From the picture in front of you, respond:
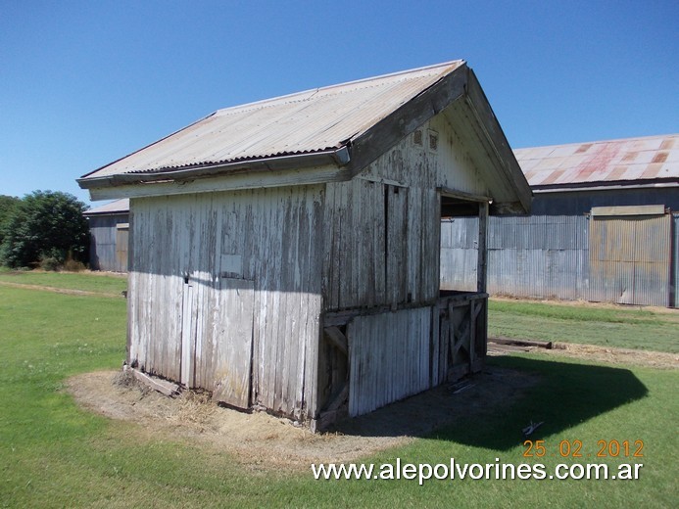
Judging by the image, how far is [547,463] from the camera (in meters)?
5.94

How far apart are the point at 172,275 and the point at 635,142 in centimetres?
2454

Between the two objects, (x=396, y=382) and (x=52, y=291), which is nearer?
(x=396, y=382)

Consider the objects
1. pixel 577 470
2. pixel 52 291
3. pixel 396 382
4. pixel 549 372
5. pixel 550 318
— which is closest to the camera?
pixel 577 470

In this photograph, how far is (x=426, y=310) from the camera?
8797mm

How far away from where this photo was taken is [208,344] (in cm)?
805

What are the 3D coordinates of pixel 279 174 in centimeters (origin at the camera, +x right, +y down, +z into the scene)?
(-70, -93, 661)

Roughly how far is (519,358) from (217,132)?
7526 millimetres

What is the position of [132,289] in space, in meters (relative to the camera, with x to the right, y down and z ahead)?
(-3.50, 0.59, 9.59)

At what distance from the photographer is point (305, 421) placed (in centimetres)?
679

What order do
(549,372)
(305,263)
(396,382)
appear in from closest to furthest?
(305,263), (396,382), (549,372)

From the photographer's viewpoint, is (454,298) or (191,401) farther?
(454,298)

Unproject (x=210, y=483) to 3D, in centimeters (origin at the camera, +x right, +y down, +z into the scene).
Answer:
(-122, 216, 536)

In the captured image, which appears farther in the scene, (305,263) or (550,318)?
(550,318)

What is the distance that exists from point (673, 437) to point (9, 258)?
44.3m

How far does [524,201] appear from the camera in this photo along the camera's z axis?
10305 millimetres

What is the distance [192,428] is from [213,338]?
4.35 feet

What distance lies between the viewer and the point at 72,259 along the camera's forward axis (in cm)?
4053

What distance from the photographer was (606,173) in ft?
75.5

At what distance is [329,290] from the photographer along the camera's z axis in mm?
6844

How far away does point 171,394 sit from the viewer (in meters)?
8.38

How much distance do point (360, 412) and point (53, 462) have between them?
141 inches

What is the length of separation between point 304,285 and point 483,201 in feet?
16.0
